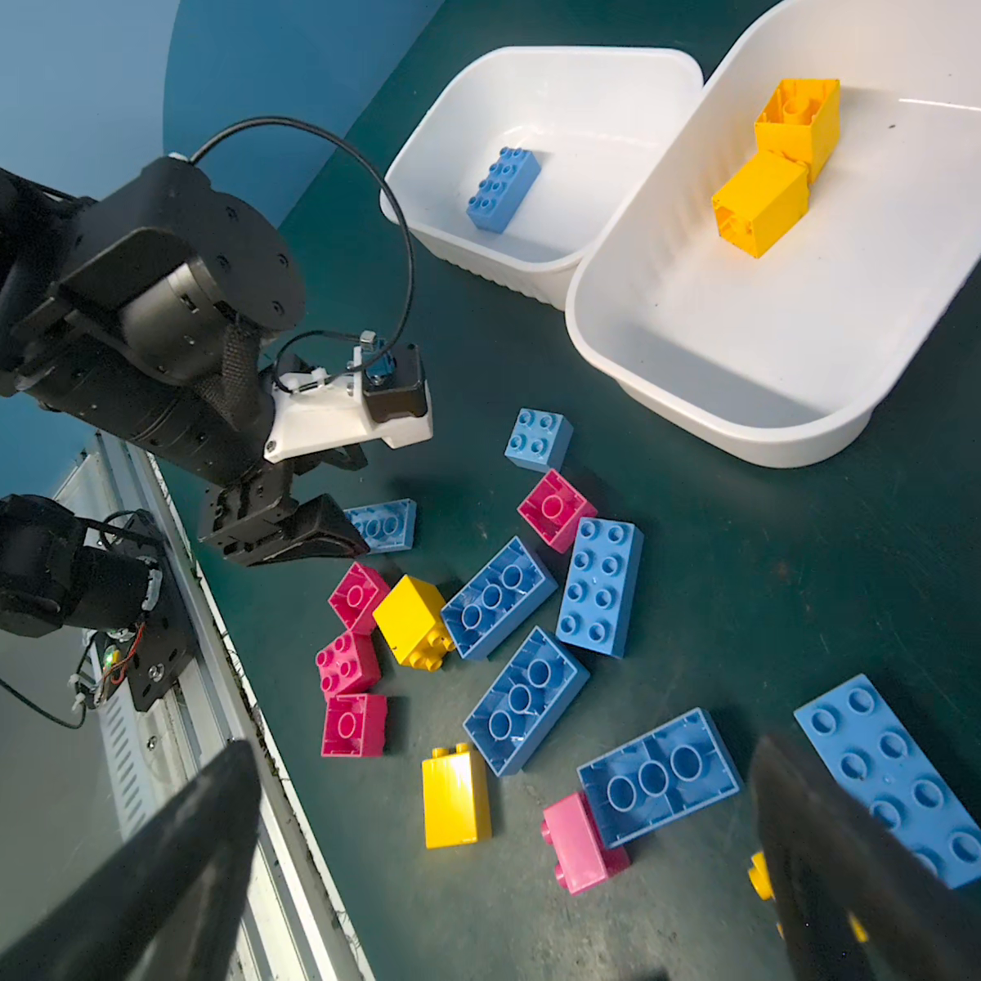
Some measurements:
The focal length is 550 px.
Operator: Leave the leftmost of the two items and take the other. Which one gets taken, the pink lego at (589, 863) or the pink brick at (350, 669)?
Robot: the pink lego
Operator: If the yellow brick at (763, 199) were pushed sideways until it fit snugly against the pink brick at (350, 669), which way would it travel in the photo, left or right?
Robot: left
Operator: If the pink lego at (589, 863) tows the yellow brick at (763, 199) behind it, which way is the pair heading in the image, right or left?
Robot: left
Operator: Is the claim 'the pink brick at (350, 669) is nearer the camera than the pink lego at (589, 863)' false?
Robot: yes
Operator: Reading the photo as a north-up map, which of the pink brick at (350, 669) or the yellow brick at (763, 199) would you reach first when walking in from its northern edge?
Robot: the yellow brick
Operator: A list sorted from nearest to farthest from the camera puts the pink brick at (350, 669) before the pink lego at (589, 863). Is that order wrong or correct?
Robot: wrong
